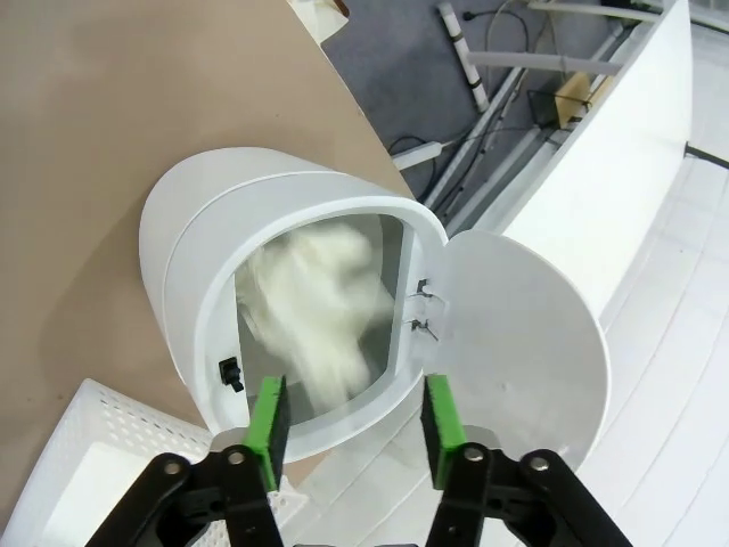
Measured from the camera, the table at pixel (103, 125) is 7.5 inches away.
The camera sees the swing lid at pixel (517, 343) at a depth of 6.1 inches.
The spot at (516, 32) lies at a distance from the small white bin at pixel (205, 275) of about 79.6 inches.
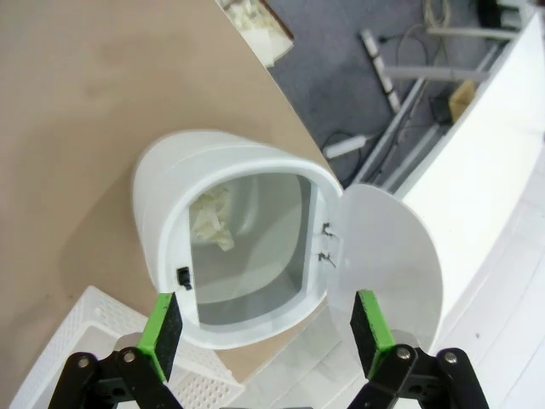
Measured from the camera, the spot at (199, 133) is 9.9 inches away.
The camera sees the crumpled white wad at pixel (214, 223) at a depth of 11.9 inches.
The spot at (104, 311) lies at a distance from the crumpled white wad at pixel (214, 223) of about 5.4 inches.
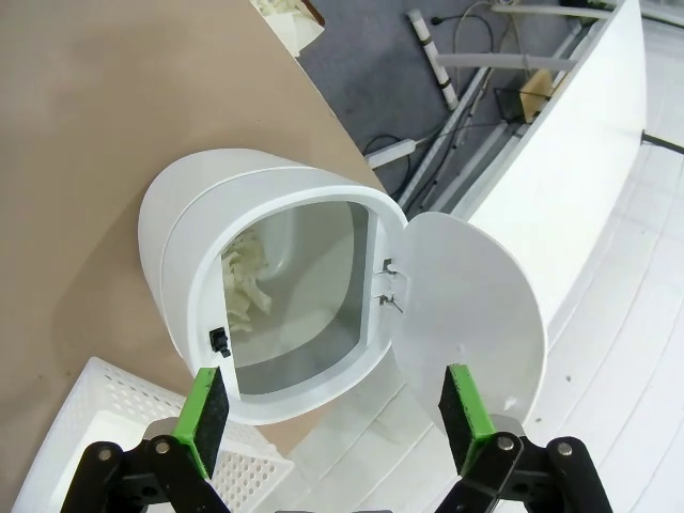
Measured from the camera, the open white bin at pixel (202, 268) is 5.8 inches away.
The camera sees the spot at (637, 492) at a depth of 34.2 inches.
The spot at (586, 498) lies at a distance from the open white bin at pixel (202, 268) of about 5.8 inches.
